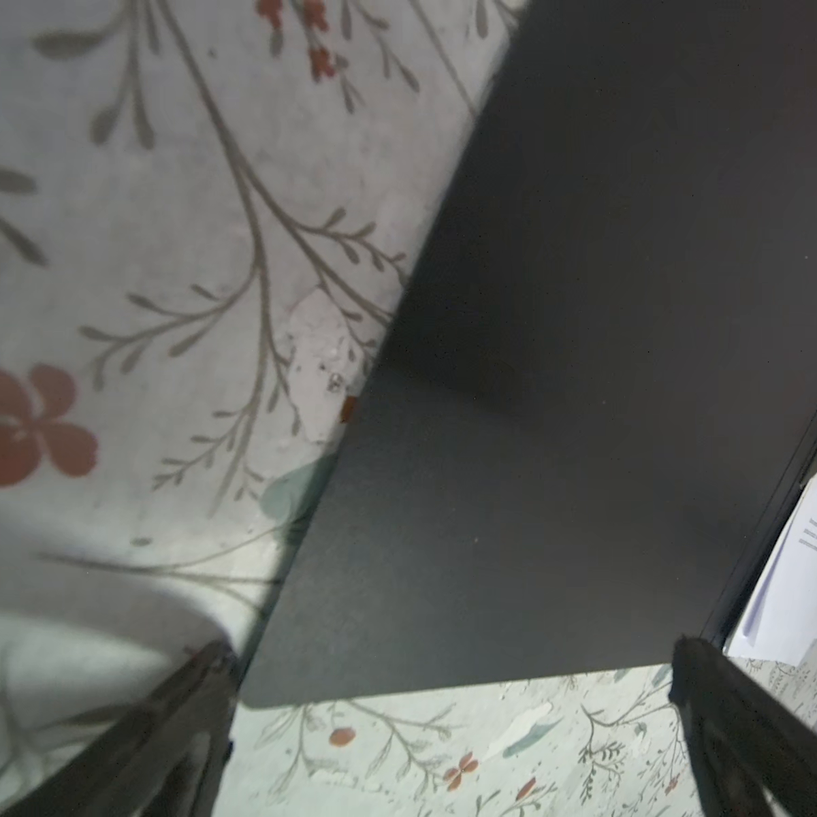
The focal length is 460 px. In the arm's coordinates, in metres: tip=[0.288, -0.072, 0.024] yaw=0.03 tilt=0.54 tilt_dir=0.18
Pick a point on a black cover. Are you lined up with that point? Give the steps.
Black cover: pixel (715, 165)
Spot straight below the gripper: (407, 591)
Error right in the picture ≈ 0.096 m
Error up in the picture ≈ 0.092 m
Picture right, in the arm's axes = (cos(yaw), sin(yaw)) = (cos(0.03), sin(0.03)) = (1.000, 0.030)
Picture up, in the arm's axes = (-sin(yaw), cos(yaw)) = (-0.030, 1.000)
Move = error right × picture right + error up × picture up = 0.096 × (1.000, 0.030) + 0.092 × (-0.030, 1.000) = (0.093, 0.095) m
Goal = tip + move = (0.288, -0.072) + (0.093, 0.095) = (0.381, 0.023) m
Length of the move = √(0.093² + 0.095²) = 0.133 m
Lined up (within 0.02 m)? 0.133 ≥ 0.02, so no
